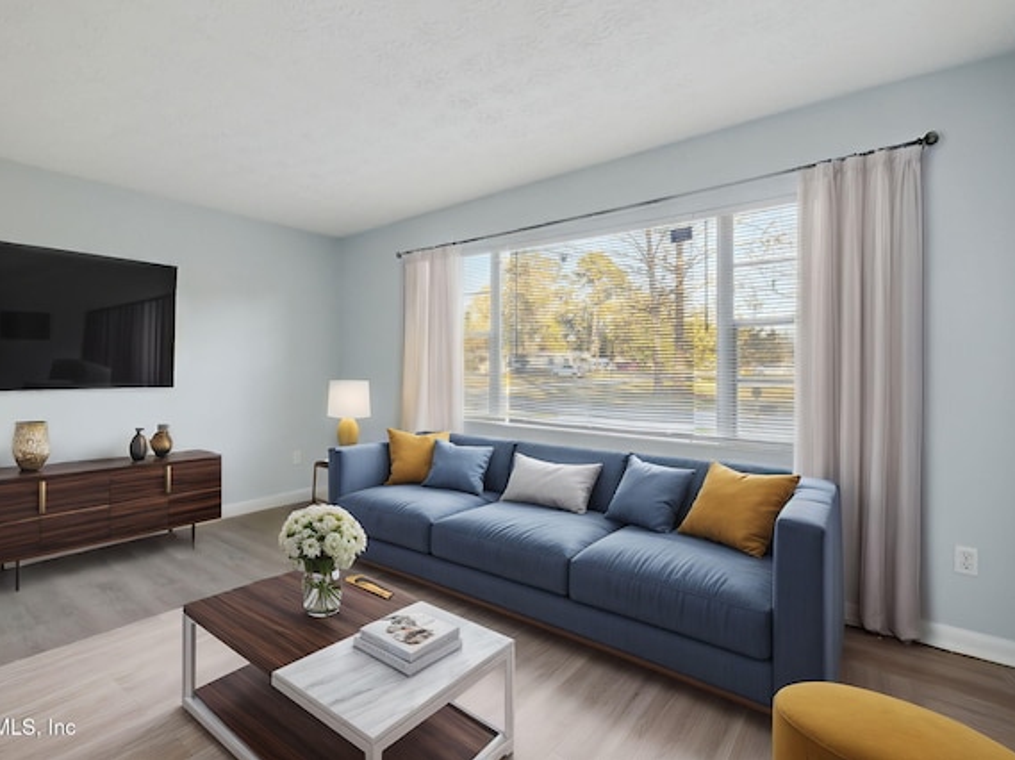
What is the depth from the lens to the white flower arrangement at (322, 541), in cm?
192.1
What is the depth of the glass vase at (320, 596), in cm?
193.8
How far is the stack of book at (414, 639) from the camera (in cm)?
167.5
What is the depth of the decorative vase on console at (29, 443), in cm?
327.1
